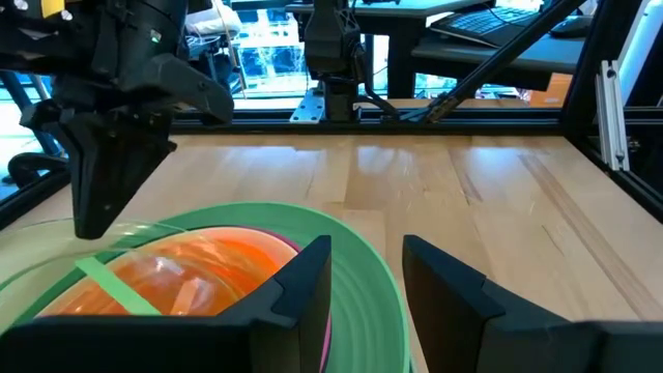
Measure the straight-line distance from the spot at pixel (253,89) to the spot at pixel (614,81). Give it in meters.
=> approx 2.462 meters
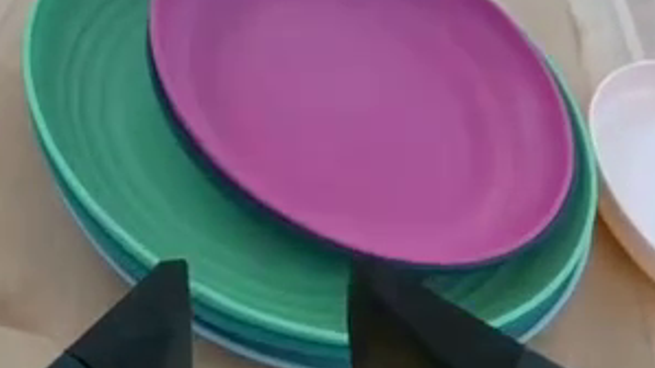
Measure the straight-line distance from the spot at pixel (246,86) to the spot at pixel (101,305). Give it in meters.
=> approx 0.108 meters
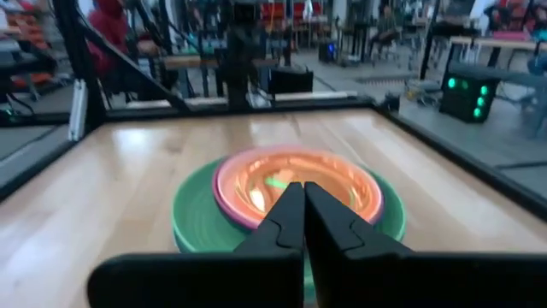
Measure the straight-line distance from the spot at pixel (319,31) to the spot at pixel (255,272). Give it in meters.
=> approx 5.652 meters
